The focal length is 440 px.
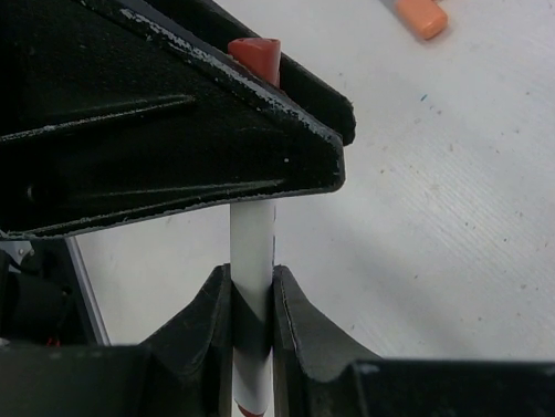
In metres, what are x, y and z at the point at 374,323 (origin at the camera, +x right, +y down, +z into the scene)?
(0.064, 0.076, 0.293)

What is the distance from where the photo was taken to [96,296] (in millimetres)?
435

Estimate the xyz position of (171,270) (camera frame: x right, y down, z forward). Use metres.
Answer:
(-0.097, 0.057, 0.396)

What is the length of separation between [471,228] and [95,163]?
0.248 m

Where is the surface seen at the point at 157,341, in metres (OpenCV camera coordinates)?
(-0.023, 0.026, 0.083)

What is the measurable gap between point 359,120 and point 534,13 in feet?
0.450

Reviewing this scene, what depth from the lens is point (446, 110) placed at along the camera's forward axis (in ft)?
1.035

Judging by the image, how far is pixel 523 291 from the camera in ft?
0.843

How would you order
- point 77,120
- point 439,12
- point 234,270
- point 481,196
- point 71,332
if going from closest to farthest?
1. point 77,120
2. point 234,270
3. point 481,196
4. point 439,12
5. point 71,332

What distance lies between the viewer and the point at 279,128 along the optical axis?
9.1 centimetres

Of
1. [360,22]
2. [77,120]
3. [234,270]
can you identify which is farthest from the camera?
[360,22]

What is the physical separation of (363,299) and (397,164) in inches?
3.96

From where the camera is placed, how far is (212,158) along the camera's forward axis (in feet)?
0.313

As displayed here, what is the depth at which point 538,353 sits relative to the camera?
0.244m

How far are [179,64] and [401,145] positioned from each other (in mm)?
261

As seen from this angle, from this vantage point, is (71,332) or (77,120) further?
(71,332)

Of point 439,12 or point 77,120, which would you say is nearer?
point 77,120

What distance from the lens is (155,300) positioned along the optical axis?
395 mm

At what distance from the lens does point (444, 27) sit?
331mm

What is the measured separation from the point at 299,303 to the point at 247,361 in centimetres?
3.2

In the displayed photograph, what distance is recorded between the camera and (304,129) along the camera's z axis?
0.092 metres

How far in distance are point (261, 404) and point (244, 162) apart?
7.9 centimetres
